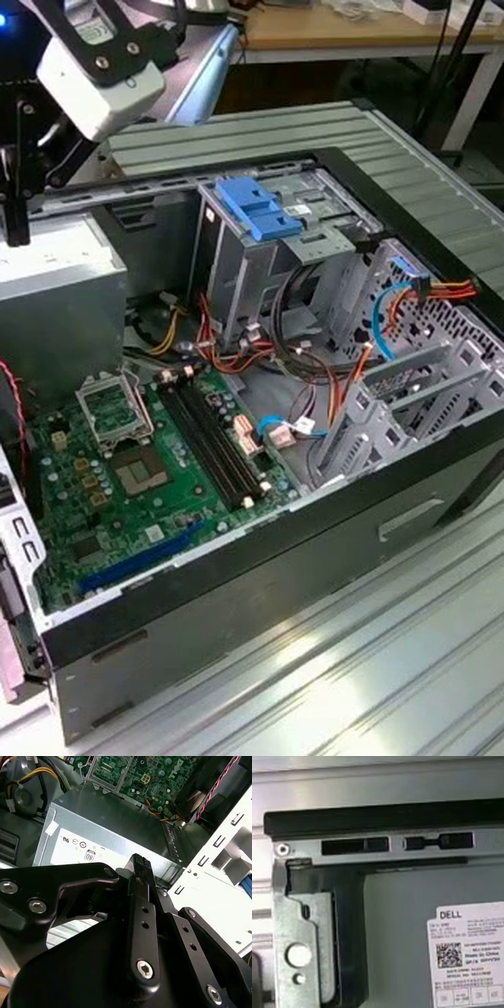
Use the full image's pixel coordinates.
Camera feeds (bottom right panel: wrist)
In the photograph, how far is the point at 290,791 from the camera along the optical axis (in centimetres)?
38.7

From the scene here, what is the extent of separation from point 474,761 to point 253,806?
165 mm

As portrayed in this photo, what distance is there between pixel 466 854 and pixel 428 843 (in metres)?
0.02

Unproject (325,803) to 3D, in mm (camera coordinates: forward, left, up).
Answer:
(384, 37, 57)

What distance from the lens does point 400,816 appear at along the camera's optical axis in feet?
0.67

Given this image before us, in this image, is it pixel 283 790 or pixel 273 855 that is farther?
pixel 283 790

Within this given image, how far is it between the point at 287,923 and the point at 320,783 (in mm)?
203

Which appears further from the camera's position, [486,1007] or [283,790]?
[283,790]

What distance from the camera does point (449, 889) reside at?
0.21 metres

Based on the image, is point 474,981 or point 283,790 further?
point 283,790

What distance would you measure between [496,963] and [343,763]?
0.742ft

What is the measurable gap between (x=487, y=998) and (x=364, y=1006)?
0.167 ft

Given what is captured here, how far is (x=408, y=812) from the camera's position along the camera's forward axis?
0.673 feet

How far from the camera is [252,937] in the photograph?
38.1 centimetres

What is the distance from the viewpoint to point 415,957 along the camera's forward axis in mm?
212

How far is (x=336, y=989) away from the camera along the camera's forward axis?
20.2cm

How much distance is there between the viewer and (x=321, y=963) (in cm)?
20.2

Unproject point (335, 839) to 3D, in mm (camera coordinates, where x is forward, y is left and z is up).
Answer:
(208, 16, 17)

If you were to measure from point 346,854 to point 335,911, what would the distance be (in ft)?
0.08

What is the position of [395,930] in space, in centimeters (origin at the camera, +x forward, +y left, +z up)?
(21.3, -0.8, -2.0)

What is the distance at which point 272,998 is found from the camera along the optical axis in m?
0.38
